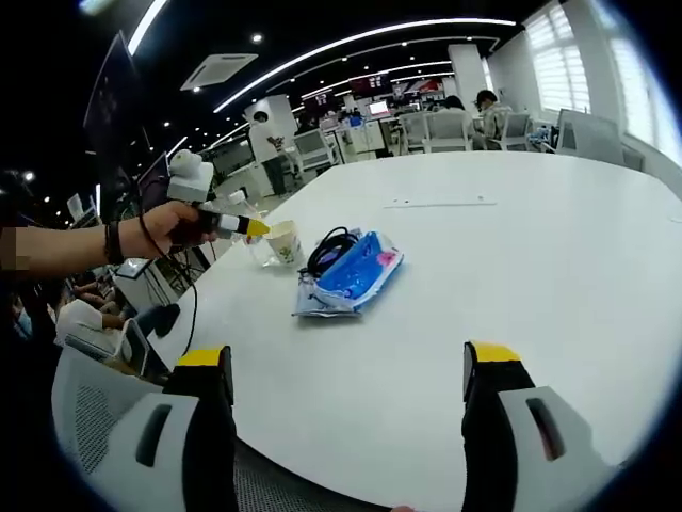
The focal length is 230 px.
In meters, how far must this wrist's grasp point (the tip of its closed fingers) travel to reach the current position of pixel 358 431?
0.129

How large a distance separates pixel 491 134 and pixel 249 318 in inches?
104.74

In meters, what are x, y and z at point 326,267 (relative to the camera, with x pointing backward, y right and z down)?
(-0.370, -0.030, 0.025)

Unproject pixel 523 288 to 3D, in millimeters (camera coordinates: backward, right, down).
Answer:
(-240, 251, 51)

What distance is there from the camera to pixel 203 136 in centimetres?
461.6

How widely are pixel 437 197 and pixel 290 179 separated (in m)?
3.569

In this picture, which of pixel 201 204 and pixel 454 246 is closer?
pixel 201 204

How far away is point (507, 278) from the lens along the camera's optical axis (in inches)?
10.48

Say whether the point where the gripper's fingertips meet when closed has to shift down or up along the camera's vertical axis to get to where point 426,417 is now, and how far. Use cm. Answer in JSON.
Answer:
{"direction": "down", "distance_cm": 10.4}

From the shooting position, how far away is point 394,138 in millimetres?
4047

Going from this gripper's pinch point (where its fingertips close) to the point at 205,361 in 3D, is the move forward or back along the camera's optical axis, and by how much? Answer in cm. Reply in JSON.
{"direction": "back", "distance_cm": 4.8}

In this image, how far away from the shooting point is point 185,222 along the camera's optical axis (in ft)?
0.881

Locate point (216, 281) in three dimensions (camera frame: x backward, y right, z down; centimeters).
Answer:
(-50.7, -32.6, 7.4)

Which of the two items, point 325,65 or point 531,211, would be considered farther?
point 325,65

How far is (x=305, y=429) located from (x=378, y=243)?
294 mm

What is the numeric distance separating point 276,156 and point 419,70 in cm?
458.7

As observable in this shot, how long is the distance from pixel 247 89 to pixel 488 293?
5584 mm

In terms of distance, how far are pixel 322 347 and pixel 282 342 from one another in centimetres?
6.4

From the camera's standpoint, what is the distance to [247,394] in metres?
0.231

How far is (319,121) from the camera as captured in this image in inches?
125.82

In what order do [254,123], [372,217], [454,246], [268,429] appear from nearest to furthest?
[268,429] → [454,246] → [372,217] → [254,123]

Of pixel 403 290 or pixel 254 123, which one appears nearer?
pixel 403 290

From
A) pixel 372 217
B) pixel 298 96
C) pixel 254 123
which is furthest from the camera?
pixel 298 96

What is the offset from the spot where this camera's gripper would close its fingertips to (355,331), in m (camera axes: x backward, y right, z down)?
(-0.155, 0.003, 0.048)

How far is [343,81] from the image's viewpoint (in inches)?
186.53

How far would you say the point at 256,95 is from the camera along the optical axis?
4466 millimetres

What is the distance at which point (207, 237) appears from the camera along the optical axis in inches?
11.70
